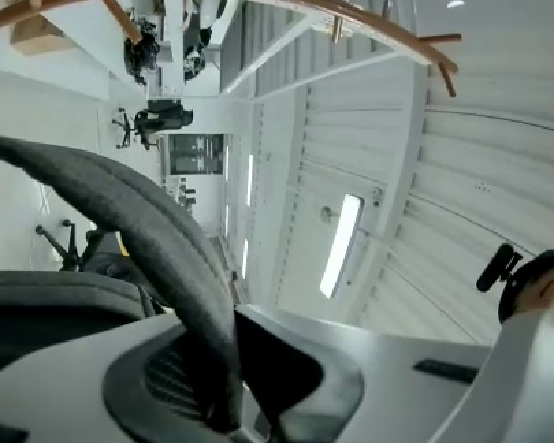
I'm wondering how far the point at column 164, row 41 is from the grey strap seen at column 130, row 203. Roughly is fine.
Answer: 2.7 meters.
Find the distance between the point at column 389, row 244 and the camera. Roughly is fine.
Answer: 2.0 meters.
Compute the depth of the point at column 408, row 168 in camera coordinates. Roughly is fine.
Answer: 1.7 meters.
